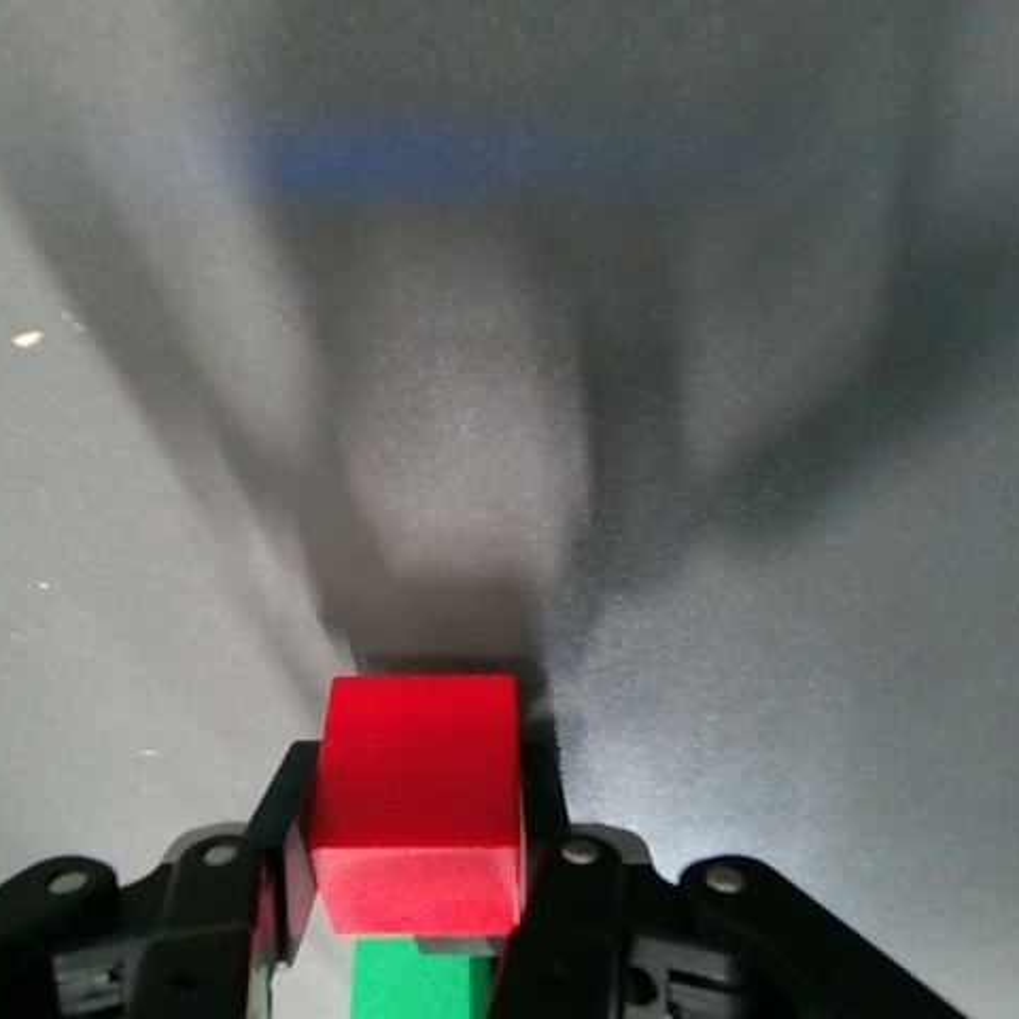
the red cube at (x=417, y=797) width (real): 3.5 cm
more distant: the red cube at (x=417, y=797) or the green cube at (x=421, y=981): the green cube
